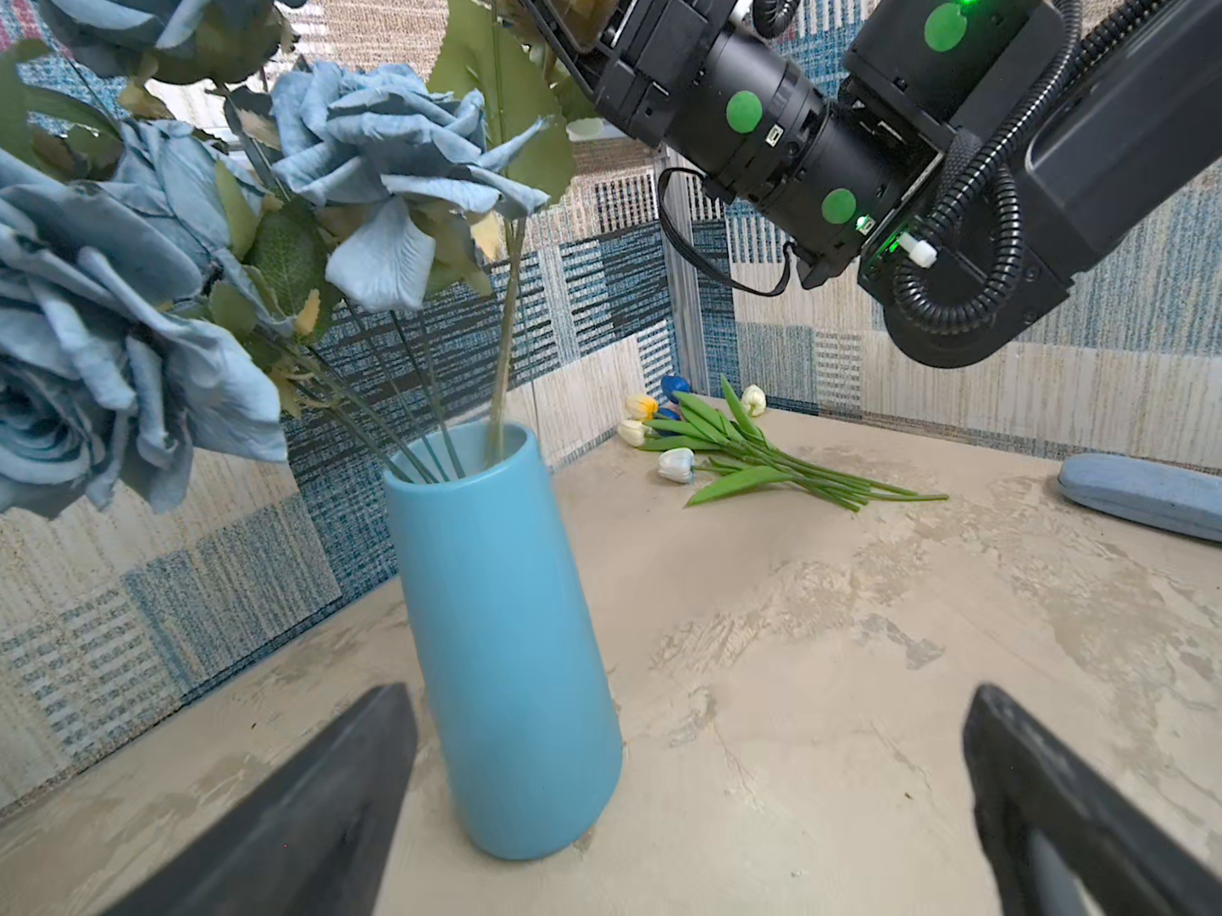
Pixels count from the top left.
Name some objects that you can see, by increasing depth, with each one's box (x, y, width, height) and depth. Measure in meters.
blue artificial rose: [272, 62, 276, 249]; 0.179 m
blue artificial rose: [98, 120, 194, 216]; 0.189 m
blue vase: [384, 422, 238, 438]; 0.284 m
white tulip: [658, 447, 36, 37]; 0.648 m

